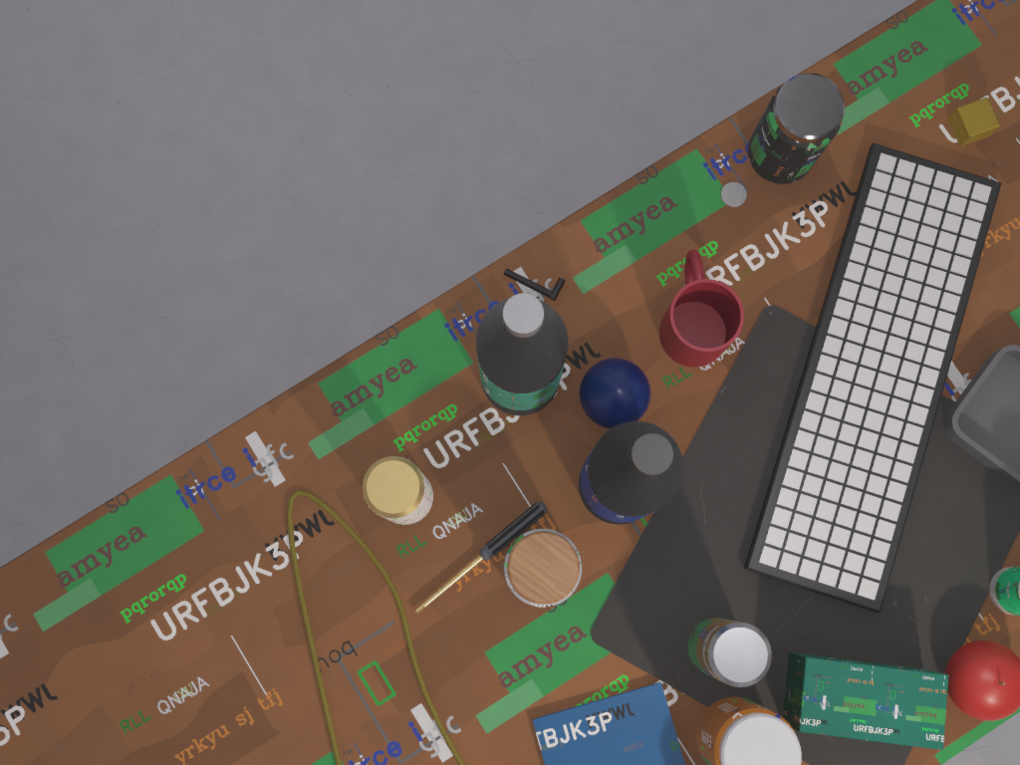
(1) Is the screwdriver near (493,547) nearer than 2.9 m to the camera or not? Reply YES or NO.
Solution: YES
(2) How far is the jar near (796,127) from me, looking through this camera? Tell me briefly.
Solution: It's roughly 1.15 m from the lens.
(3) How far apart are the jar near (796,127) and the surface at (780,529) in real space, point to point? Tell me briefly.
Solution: That's roughly 0.37 m.
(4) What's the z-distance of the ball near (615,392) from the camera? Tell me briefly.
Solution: Roughly 1.18 m.
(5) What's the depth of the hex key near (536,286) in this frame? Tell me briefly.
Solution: I'd say 1.26 m.
